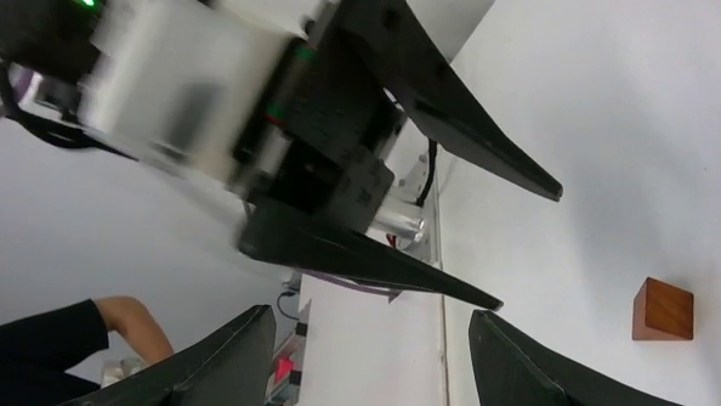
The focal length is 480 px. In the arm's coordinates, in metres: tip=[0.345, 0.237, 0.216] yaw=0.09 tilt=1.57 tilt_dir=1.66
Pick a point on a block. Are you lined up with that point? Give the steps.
Block: pixel (663, 311)
Going straight down, the gripper lands: right of the image
Offset right in the image ≈ -0.013 m
Offset up in the image ≈ 0.074 m
Image right, in the arm's axes = (cos(yaw), sin(yaw)) = (cos(0.09), sin(0.09)) = (0.996, 0.090)
Image up, in the arm's axes = (-sin(yaw), cos(yaw)) = (-0.090, 0.996)
Move = offset right × image right + offset up × image up = -0.013 × (0.996, 0.090) + 0.074 × (-0.090, 0.996) = (-0.020, 0.073) m
Goal = tip + move = (0.345, 0.237) + (-0.020, 0.073) = (0.325, 0.310) m
Length of the move = √((-0.020)² + 0.073²) = 0.076 m
Lined up (within 0.02 m)? 0.076 ≥ 0.02, so no
